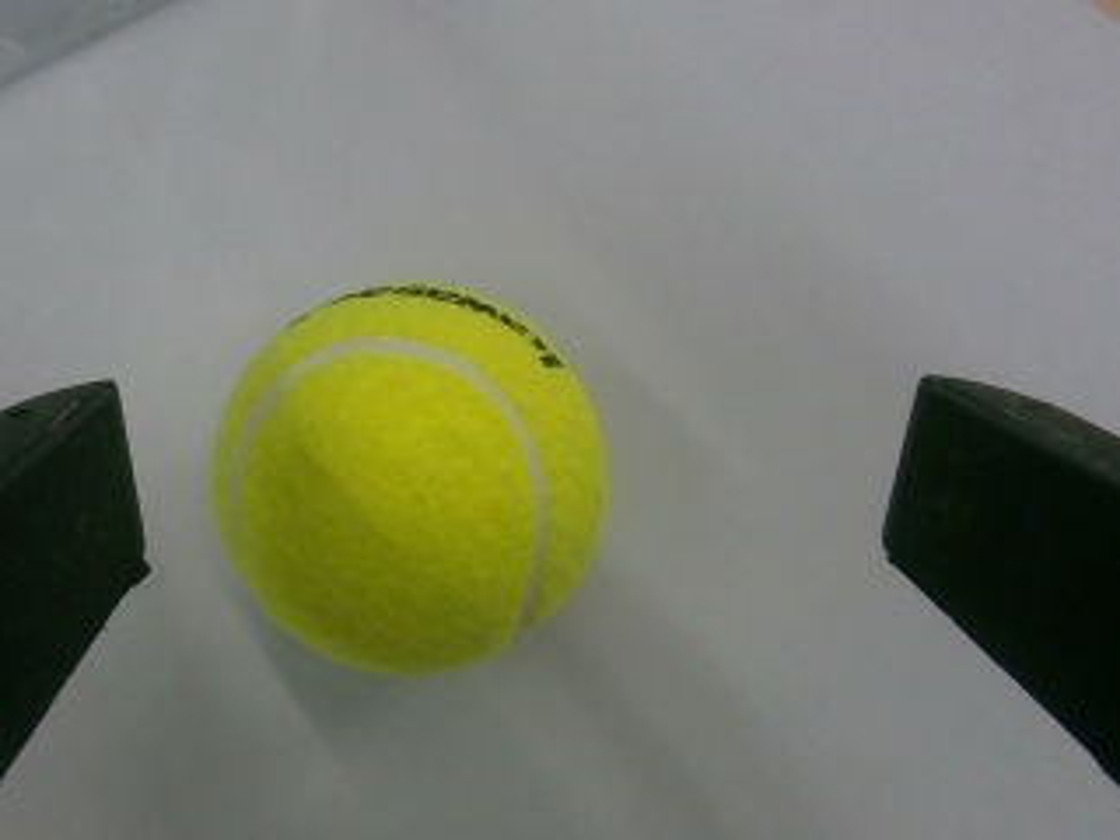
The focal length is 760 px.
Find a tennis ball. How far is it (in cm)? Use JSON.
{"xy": [411, 456], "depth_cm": 10.4}
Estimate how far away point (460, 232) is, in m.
0.190
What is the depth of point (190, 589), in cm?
16.0
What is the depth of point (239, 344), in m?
0.178
